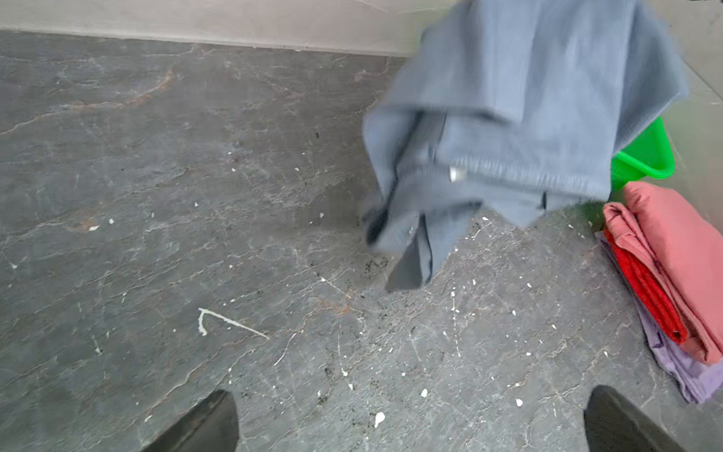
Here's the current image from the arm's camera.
Is the spot at pixel column 81, row 161 nearer than 20 cm to the camera or not? -> no
depth check: the spot at pixel column 386, row 363 vs the spot at pixel column 83, row 50, which is farther
Reply in plain English. -> Comparing the spot at pixel column 83, row 50 and the spot at pixel column 386, row 363, the more distant object is the spot at pixel column 83, row 50.
If I drew a straight line from the spot at pixel column 421, row 339 to the spot at pixel column 83, row 50, how long would it be? Reply in plain English. -> The spot at pixel column 83, row 50 lies at a distance from the spot at pixel column 421, row 339 of about 52.3 cm.
Camera distance of the spot at pixel column 421, row 339? Reply in plain English. -> The camera sees the spot at pixel column 421, row 339 at a depth of 39.9 cm.
From the viewpoint of this shot, is the spot at pixel column 204, row 238 under 99 cm away? -> yes
Need depth of the spot at pixel column 211, row 312 from the camera. Reply in plain English. -> From the viewpoint of this photo, the spot at pixel column 211, row 312 is 37.0 cm away.
Say the depth of the spot at pixel column 239, row 252. Reply in plain English. -> In this image, the depth of the spot at pixel column 239, row 252 is roughly 40.5 cm.
